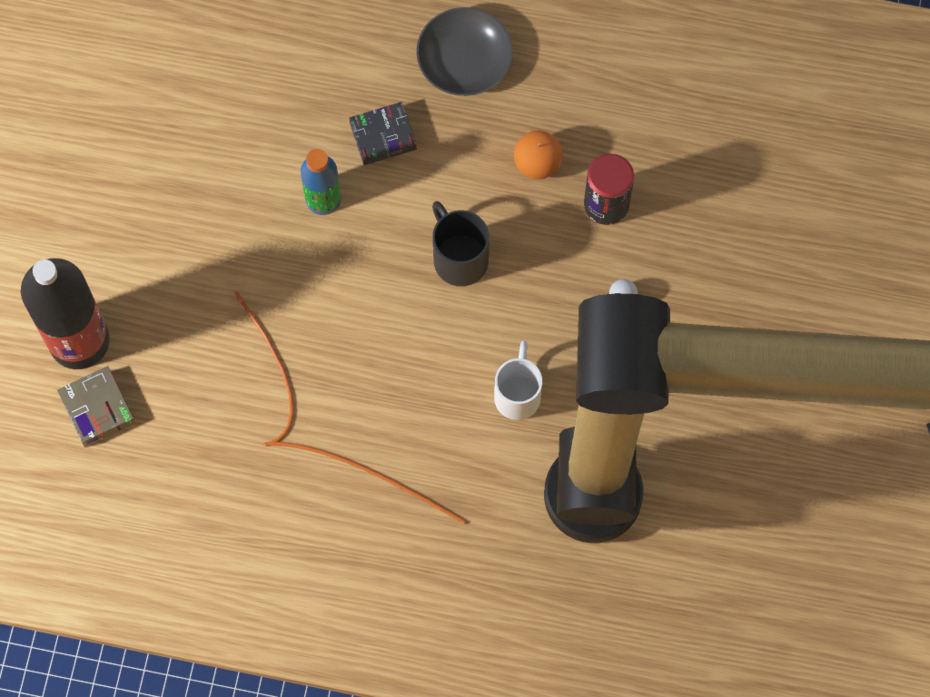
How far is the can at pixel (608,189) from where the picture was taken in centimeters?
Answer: 360
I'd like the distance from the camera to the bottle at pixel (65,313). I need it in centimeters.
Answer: 343
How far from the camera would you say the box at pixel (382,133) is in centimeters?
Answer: 373
